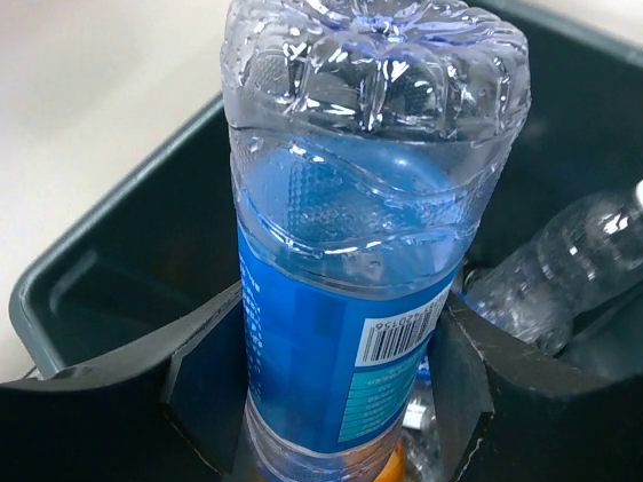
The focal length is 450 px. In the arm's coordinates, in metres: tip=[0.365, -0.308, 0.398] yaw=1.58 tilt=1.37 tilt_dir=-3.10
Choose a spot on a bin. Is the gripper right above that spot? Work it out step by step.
Bin: pixel (127, 238)
Spot straight below the gripper: (341, 291)
Gap right in the image ≈ -0.144 m
Gap up in the image ≈ 0.068 m
Image right, in the arm's axes = (cos(yaw), sin(yaw)) = (cos(1.58), sin(1.58)) = (-0.009, 1.000)
Image up, in the arm's axes = (-sin(yaw), cos(yaw)) = (-1.000, -0.009)
Move = gap right × image right + gap up × image up = -0.144 × (-0.009, 1.000) + 0.068 × (-1.000, -0.009) = (-0.067, -0.145) m
Target = tip + move = (0.365, -0.308) + (-0.067, -0.145) = (0.298, -0.453) m
Distance to move = √((-0.067)² + (-0.145)²) = 0.160 m
Lined up (within 0.02 m)? 0.160 ≥ 0.02, so no
